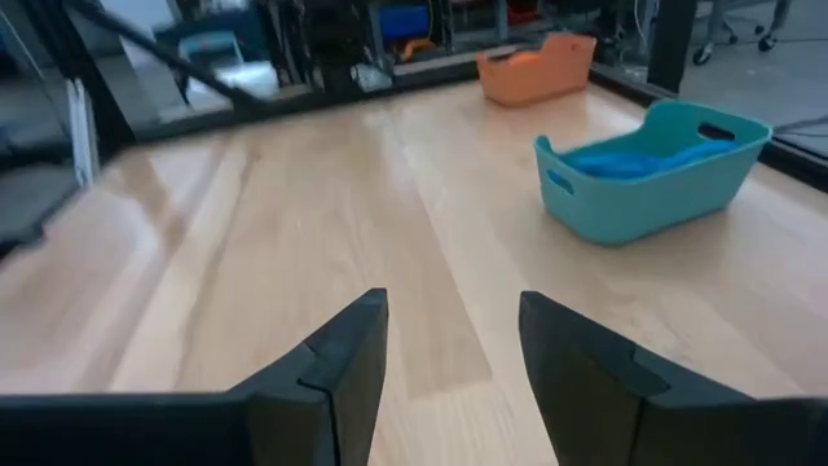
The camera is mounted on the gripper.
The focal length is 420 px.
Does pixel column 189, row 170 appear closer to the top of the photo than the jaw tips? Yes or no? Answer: Yes.
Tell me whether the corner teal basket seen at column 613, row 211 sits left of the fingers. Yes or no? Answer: No.
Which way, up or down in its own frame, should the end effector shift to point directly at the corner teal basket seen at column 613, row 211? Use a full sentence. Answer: To aim directly at the corner teal basket seen at column 613, row 211, the end effector must shift, in its own frame, down.
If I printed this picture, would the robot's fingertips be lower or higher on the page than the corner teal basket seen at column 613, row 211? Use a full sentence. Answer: The robot's fingertips are lower in the picture.
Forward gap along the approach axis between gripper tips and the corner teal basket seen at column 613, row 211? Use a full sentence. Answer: Ignoring sideways offset, the corner teal basket seen at column 613, row 211 is ahead of the fingertips along the tool axis by 0.176m.
